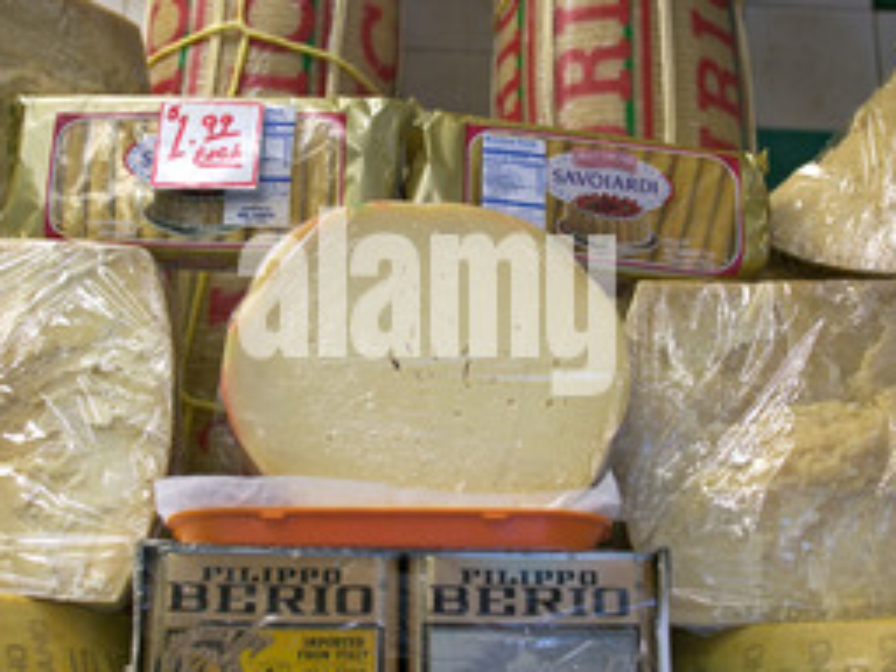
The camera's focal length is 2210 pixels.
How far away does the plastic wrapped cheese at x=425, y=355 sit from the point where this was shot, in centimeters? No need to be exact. Roughly 118 centimeters
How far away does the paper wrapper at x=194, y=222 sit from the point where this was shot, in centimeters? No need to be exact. Roughly 132 centimeters
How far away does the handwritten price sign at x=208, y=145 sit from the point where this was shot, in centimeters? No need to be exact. Roughly 132 centimeters
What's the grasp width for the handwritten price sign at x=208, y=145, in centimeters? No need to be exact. Roughly 6 centimeters
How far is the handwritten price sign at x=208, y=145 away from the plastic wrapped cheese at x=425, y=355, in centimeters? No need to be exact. Roughly 22 centimeters
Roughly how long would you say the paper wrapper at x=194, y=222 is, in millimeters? Roughly 235 millimeters
